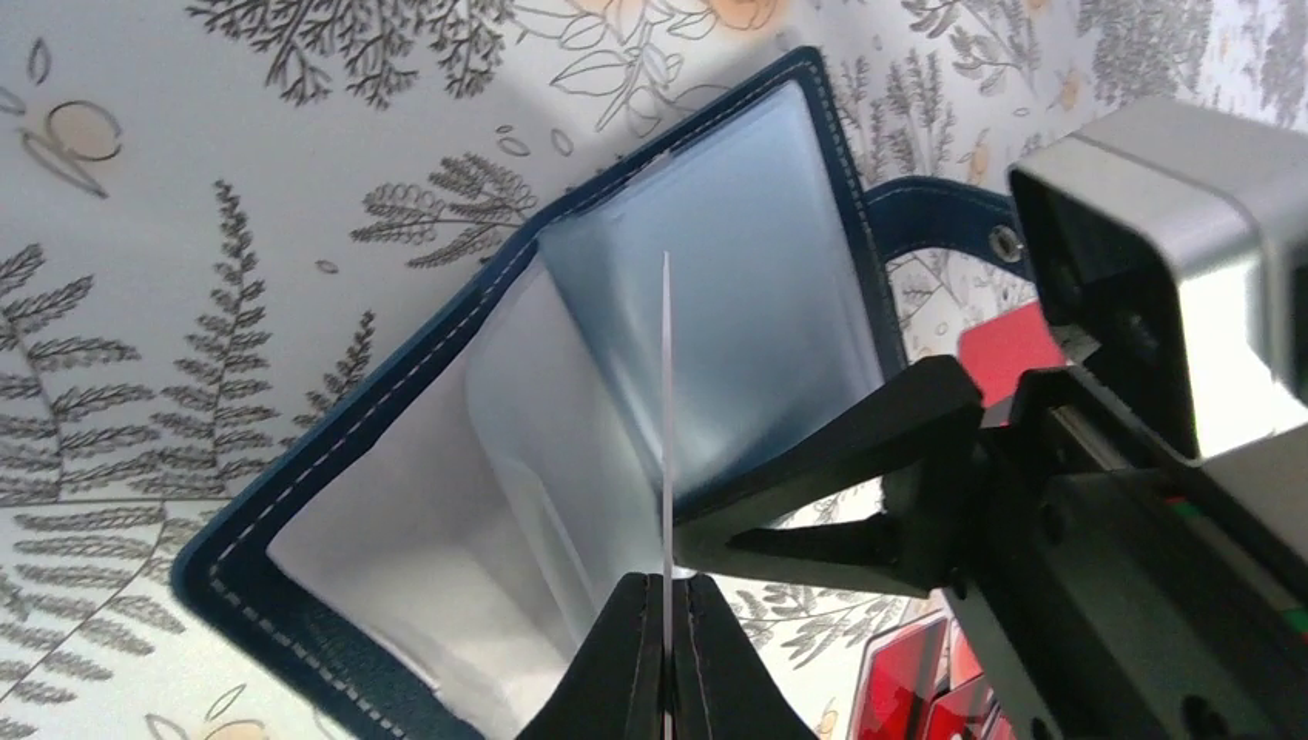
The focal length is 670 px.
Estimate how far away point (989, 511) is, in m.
0.160
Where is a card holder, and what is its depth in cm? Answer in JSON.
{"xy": [406, 569], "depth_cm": 12.6}
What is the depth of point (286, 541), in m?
0.112
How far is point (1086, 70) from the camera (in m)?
0.256
